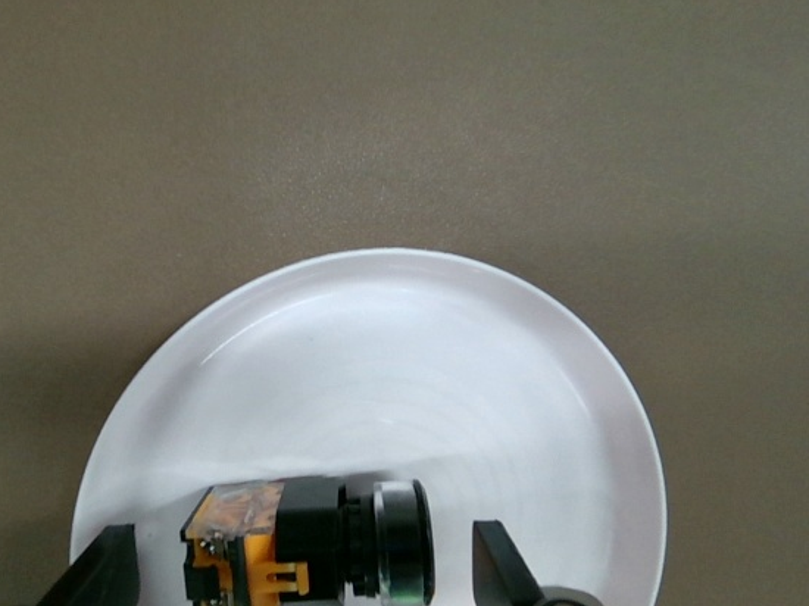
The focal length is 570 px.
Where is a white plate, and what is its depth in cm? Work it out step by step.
Pixel: (391, 364)
Edges: (75, 509), (646, 417)
Apparent size = sqrt((646 - 75)^2 + (509 - 417)^2) = 578 px
Physical size: about 17.6 cm
Distance from the camera = focal length * physical size / apparent size = 570 * 17.6 / 578 = 17.4 cm
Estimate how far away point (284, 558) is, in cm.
14.7
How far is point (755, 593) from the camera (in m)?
0.212
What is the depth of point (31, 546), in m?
0.175
